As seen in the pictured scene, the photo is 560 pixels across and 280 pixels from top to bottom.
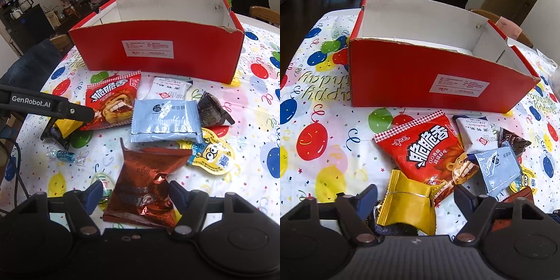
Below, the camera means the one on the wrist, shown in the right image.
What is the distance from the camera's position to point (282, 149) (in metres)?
0.17

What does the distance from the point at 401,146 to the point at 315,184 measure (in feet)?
0.37

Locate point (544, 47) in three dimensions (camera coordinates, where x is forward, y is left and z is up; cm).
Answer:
(85.2, -90.4, 67.7)

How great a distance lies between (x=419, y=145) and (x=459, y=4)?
2.11m

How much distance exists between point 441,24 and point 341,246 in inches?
16.09

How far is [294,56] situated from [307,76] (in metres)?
0.09

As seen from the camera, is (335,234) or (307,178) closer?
(335,234)

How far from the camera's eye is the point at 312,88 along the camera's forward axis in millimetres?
222

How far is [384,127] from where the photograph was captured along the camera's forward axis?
0.22 m

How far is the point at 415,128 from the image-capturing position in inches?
8.47

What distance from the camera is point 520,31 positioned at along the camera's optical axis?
0.71 meters

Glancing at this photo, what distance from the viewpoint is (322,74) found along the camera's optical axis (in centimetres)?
23.8

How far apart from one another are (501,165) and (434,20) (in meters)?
0.32

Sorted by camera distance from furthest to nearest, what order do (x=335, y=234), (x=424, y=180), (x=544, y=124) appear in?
(x=544, y=124)
(x=424, y=180)
(x=335, y=234)

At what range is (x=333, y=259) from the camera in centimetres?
4.2

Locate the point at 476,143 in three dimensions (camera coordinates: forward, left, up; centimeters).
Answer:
(22.7, -7.8, -0.5)

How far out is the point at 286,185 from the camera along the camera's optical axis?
0.15m

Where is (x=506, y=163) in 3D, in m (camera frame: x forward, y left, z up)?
(0.213, -0.119, -0.031)

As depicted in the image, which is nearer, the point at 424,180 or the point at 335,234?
the point at 335,234

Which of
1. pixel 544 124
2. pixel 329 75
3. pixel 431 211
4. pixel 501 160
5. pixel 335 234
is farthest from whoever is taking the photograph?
pixel 544 124

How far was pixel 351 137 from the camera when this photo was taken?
20.3 cm

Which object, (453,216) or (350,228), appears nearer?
(350,228)

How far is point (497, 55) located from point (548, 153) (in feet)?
0.78
